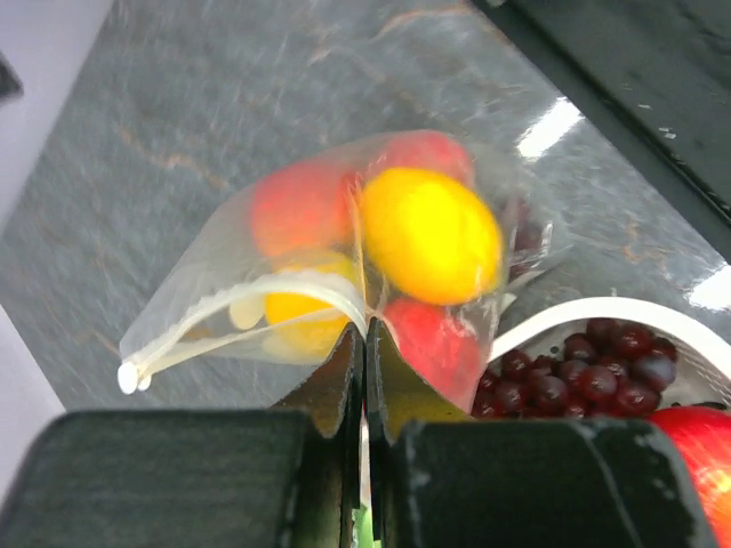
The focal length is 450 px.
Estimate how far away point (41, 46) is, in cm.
51.1
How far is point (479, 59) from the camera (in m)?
0.335
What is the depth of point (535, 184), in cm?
33.1
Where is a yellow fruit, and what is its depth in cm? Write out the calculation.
Position in the image: (432, 236)
Opposite edges: (425, 302), (436, 172)
Apparent size = sqrt((436 - 425)^2 + (302 - 172)^2) = 130 px
Real size ≈ 6.8 cm
Depth = focal length * real size / apparent size = 450 * 6.8 / 130 = 23.5 cm
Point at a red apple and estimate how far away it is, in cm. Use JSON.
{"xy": [699, 430], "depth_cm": 22.3}
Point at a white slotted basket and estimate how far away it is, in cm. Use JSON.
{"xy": [704, 353], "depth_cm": 22.6}
